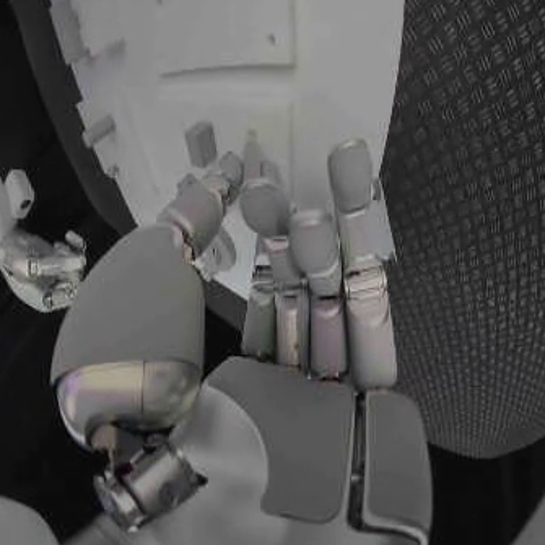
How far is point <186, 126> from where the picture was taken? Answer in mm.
about 141 millimeters
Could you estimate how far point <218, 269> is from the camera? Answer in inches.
about 9.5 inches
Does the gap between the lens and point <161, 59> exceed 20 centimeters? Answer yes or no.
no
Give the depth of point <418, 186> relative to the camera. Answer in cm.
about 10.7 centimeters
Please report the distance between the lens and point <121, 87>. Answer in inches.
about 6.0 inches
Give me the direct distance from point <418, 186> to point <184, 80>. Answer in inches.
about 6.4 inches
